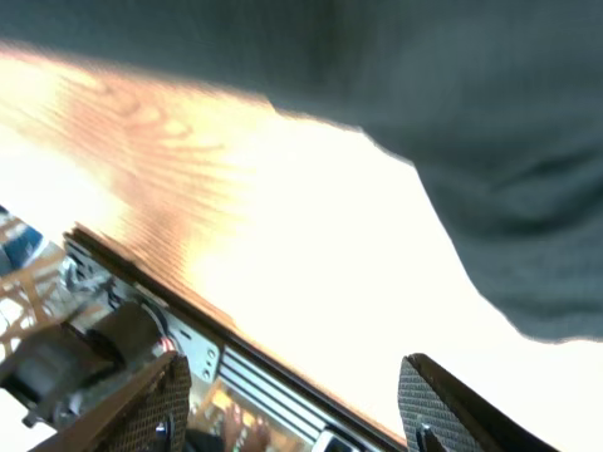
the move, not forward, that aims the claw at the dark cloth at (529, 96)? (in cm)
12.6 cm right, then 4.4 cm up

How far past the fingertips, in the pointing direction, is the dark cloth at (529, 96)? (in cm)
15.5 cm

